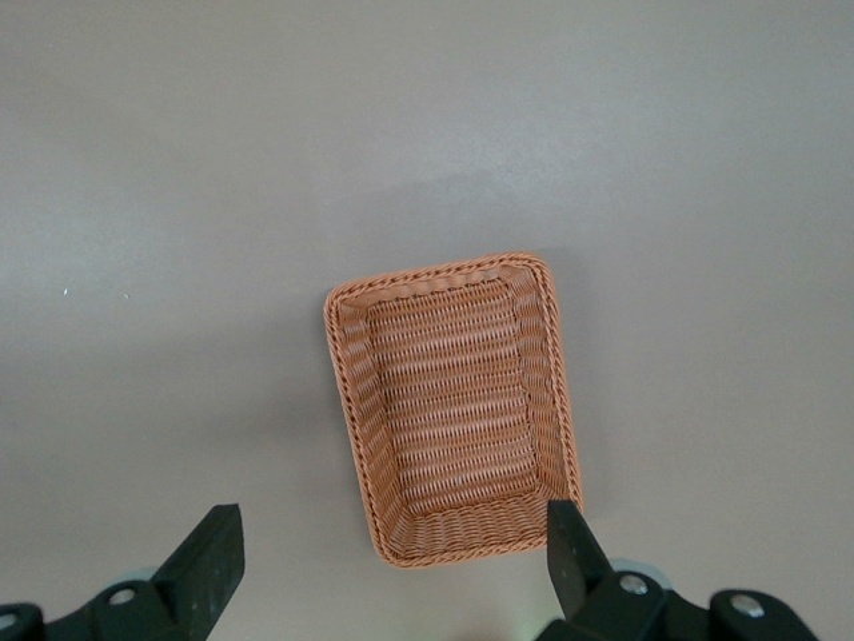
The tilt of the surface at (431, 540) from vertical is 26 degrees.
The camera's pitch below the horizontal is 80 degrees.
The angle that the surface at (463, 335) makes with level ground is 0 degrees.
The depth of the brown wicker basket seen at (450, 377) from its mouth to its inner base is 59 mm.
